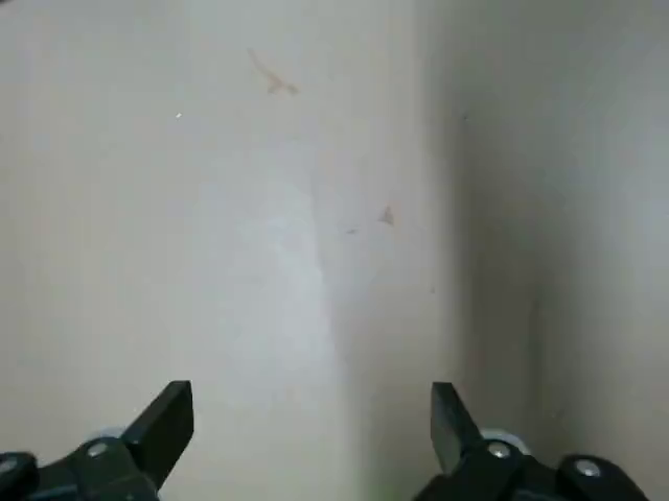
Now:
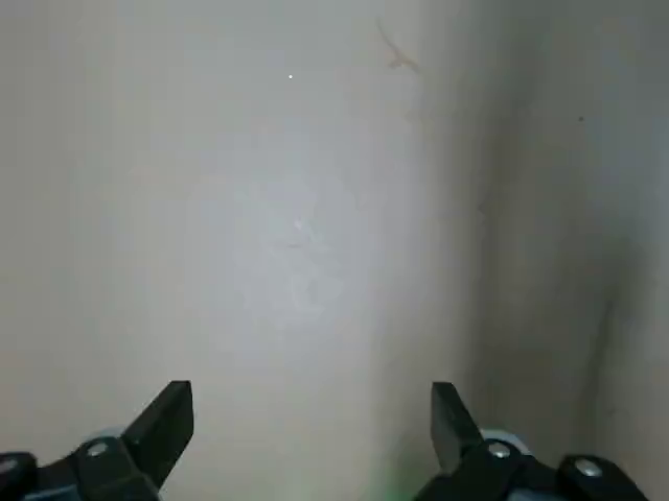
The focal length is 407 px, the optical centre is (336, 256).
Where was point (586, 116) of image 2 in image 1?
[470, 112]
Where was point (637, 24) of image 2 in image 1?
[498, 18]
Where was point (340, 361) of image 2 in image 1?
[277, 388]
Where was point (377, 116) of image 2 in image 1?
[266, 141]
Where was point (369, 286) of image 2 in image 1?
[290, 309]
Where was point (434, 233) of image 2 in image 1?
[343, 248]
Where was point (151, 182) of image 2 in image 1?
[68, 232]
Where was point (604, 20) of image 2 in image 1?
[466, 18]
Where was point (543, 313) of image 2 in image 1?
[469, 317]
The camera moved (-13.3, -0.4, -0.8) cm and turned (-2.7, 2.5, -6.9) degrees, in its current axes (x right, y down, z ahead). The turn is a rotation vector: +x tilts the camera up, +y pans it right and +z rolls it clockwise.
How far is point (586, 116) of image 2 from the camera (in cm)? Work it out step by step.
Match in image 1: (470, 112)
Lens distortion: small
With the camera's turn undone = (470, 112) rotated by (2.7, -2.5, 6.9) degrees = (470, 109)
Parallax in x = 470 - 586 = -116 px
Pixels from centre = 470 - 336 = 134 px
Depth = (focal length * move right - pixels from centre * move ahead) / parallax = (407 * (-13.3) - 134 * (-0.8)) / (-116) = (-5413.1 - (-107.2)) / (-116) = -5305.9 / (-116) = 45.7 cm
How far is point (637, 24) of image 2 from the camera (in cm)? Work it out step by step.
Match in image 1: (498, 18)
Lens distortion: small
With the camera's turn undone = (498, 18) rotated by (2.7, -2.5, 6.9) degrees = (511, 17)
Parallax in x = 511 - 637 = -126 px
Pixels from centre = 511 - 336 = 175 px
Depth = (focal length * move right - pixels from centre * move ahead) / parallax = (407 * (-13.3) - 175 * (-0.8)) / (-126) = (-5413.1 - (-140)) / (-126) = -5273.1 / (-126) = 41.9 cm
